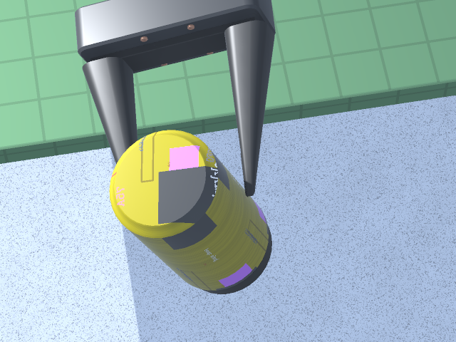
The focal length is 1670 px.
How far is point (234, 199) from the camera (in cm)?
106.6
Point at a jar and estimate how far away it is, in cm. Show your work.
Position in the image: (191, 211)
Endpoints: (153, 252), (231, 174)
Size in the image = √((231 − 153)² + (252 − 174)²) = 110 px
True size ≈ 7.0 cm
Depth = focal length × true size ÷ size in the image = 1670 × 7.0 ÷ 110 = 106.3 cm
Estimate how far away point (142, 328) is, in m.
2.199
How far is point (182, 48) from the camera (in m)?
1.147
